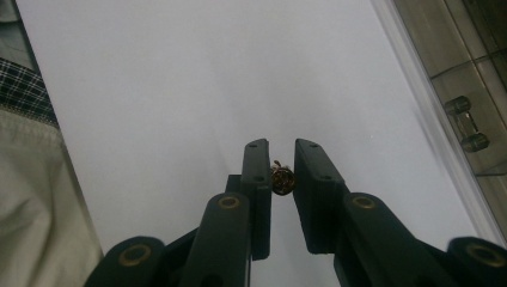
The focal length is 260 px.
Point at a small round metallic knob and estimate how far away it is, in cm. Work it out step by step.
Pixel: (282, 175)
Edge pixels: (283, 166), (283, 195)
Apparent span = 195 - 166 = 29 px
Actual span: about 1.0 cm
Distance from the camera = focal length * actual span / apparent span = 260 * 1.0 / 29 = 9.0 cm
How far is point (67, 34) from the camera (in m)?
0.152
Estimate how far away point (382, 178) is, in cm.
16.5
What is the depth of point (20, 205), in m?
0.151
